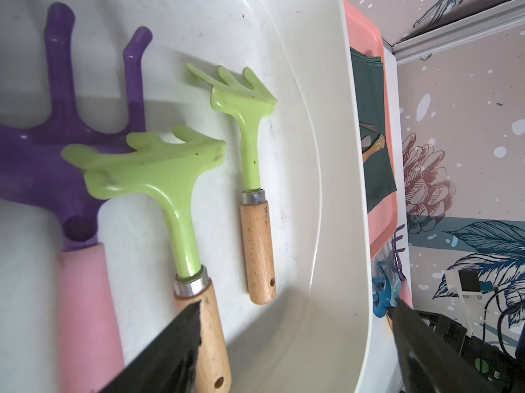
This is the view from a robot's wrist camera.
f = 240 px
Straight-line range from the fingertips to the pink handle at pixel [92, 357]: 10 centimeters.
